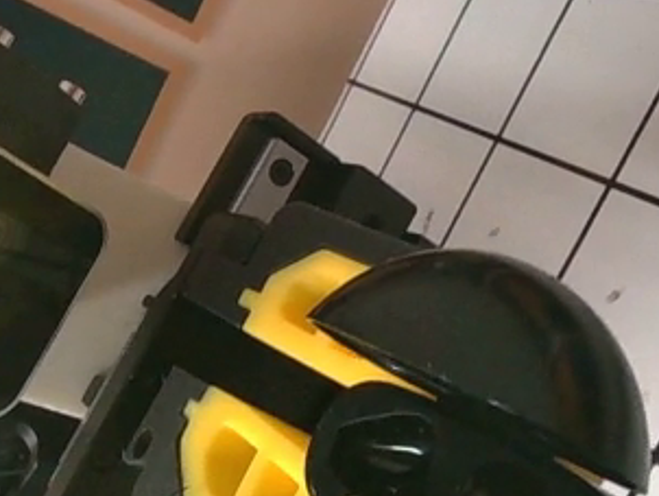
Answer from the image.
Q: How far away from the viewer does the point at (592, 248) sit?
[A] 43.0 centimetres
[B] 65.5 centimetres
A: A
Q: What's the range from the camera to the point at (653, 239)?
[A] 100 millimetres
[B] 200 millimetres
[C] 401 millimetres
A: C
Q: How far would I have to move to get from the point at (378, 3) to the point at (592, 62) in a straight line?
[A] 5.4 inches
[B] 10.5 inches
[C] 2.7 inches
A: B
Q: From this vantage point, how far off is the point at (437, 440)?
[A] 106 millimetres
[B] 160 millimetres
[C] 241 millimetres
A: A
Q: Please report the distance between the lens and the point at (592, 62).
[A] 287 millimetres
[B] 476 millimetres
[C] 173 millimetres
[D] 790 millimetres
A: B
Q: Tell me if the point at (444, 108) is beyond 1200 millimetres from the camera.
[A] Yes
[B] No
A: B
